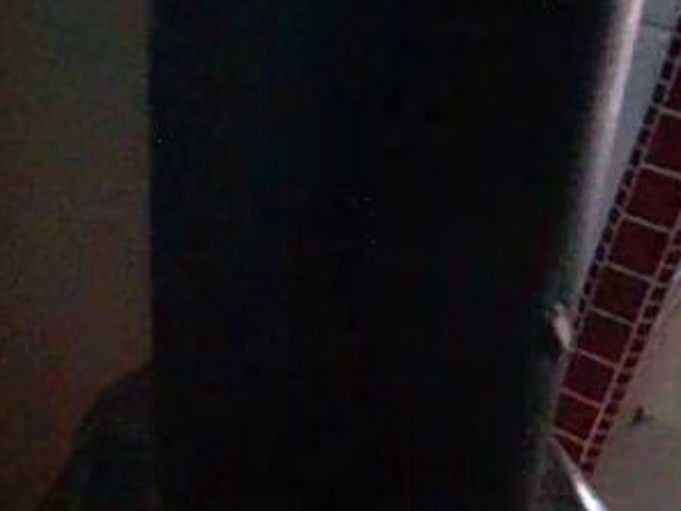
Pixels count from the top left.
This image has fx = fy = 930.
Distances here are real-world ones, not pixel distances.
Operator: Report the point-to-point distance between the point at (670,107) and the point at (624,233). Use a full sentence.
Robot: The 3D distance between the point at (670,107) and the point at (624,233) comes to 117 mm.
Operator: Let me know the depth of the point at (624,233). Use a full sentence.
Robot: Relative to the camera, the point at (624,233) sits at a depth of 874 mm.
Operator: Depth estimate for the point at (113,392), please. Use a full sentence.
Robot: From the viewpoint of this photo, the point at (113,392) is 78 mm away.
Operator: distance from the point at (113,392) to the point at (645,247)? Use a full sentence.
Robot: The distance separating the point at (113,392) and the point at (645,247) is roughly 841 mm.
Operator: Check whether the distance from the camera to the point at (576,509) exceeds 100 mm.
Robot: no
